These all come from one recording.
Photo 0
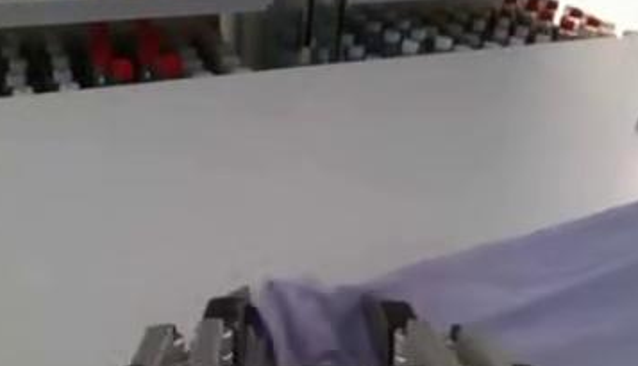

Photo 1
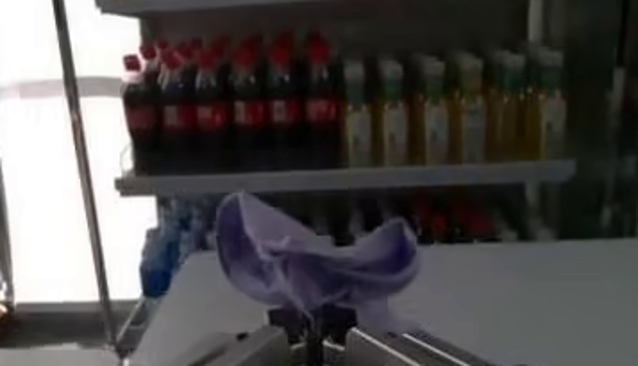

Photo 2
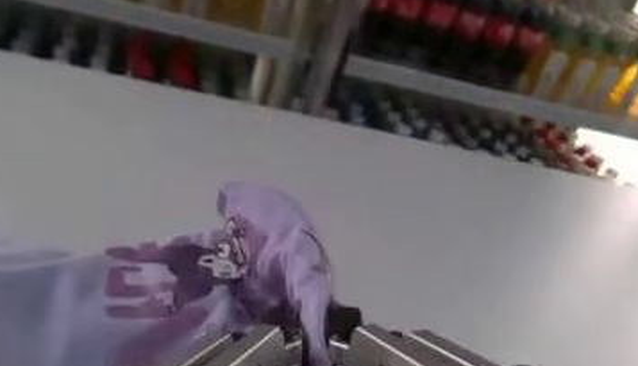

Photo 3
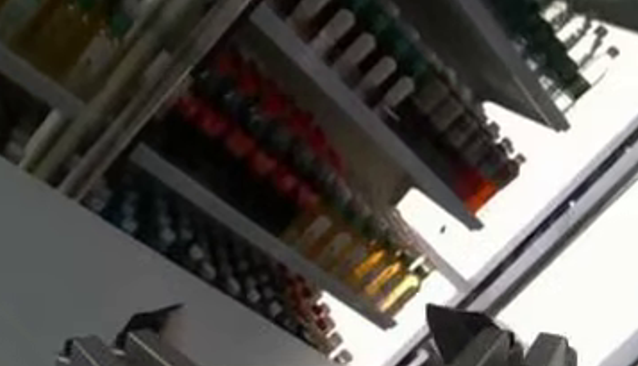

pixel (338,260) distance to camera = 1452mm
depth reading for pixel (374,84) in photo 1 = 1175mm
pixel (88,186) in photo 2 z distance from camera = 390mm
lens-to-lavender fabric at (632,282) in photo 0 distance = 282mm
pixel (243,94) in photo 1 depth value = 1138mm
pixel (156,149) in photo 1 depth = 1180mm
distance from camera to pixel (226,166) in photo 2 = 475mm
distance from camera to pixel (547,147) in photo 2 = 1507mm
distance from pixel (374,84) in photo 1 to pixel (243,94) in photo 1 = 258mm
